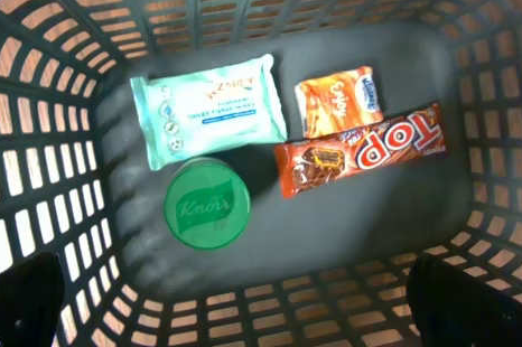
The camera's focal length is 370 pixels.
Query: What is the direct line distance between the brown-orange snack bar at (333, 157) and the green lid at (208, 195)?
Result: 13.8 cm
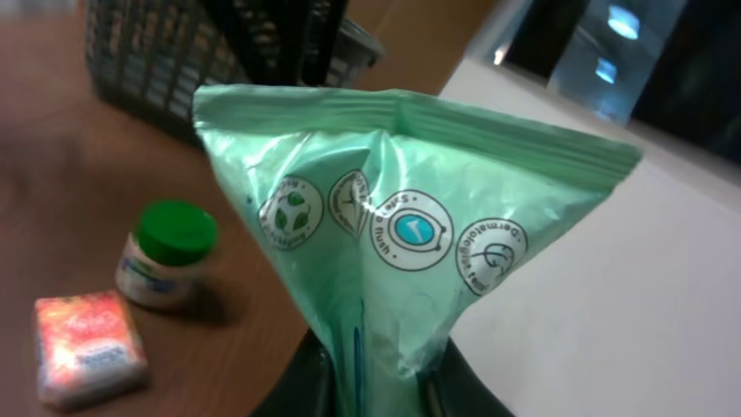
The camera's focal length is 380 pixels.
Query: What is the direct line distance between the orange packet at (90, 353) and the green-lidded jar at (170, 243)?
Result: 9.5 cm
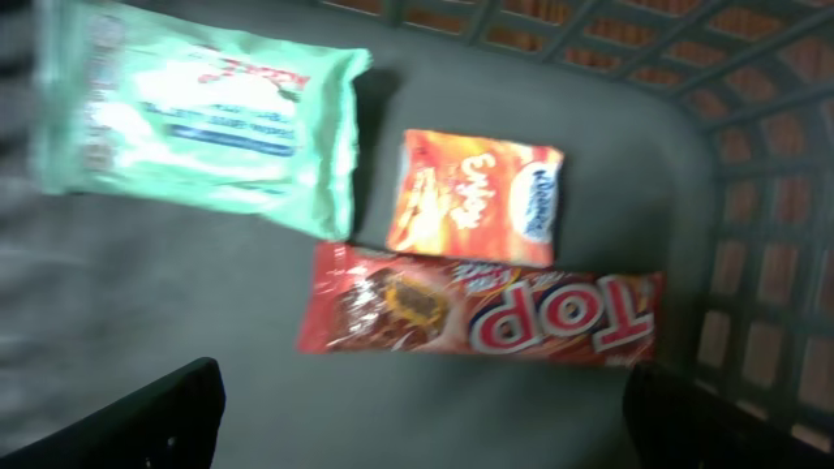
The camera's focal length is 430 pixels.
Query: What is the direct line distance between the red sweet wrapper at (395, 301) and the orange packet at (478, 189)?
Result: 6.2 cm
